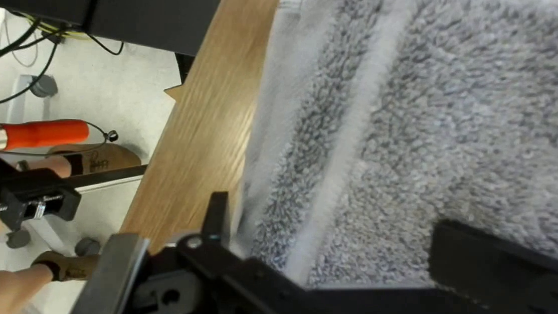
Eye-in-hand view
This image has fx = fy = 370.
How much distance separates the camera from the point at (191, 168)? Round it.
8 in

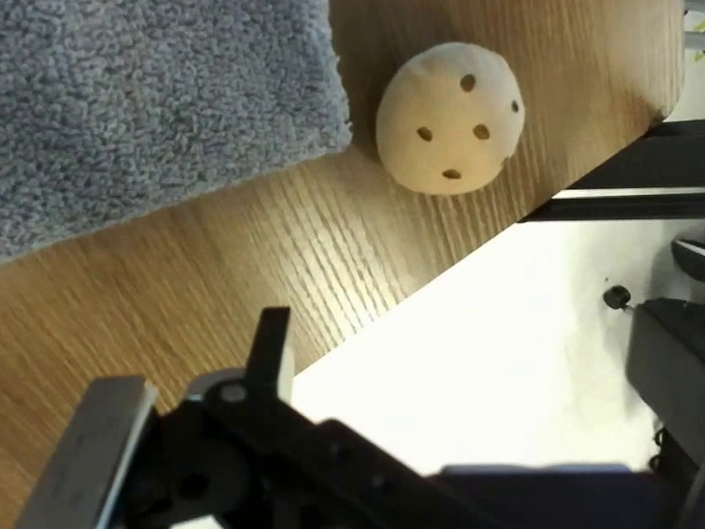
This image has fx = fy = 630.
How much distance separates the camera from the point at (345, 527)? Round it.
3 in

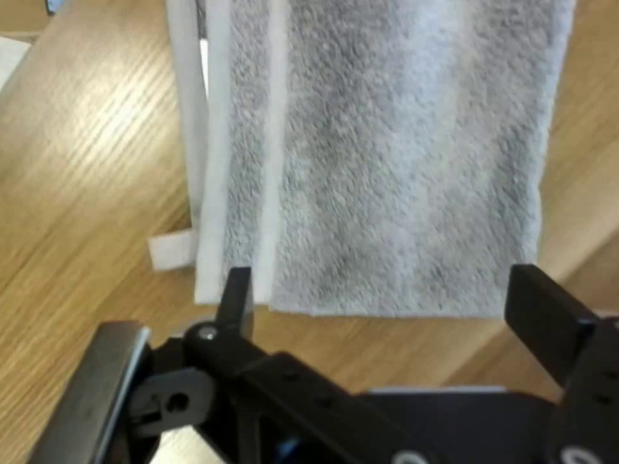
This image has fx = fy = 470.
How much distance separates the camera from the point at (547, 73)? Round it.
9 in

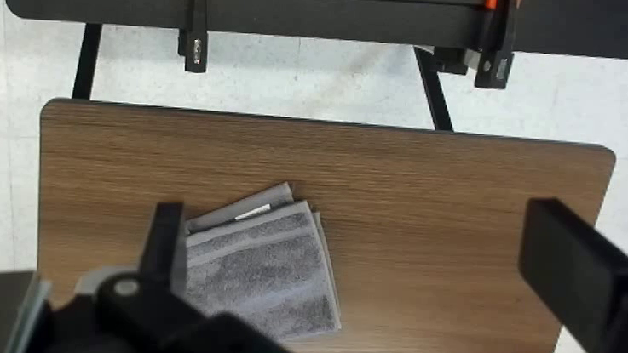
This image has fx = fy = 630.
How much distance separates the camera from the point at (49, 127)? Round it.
24 in

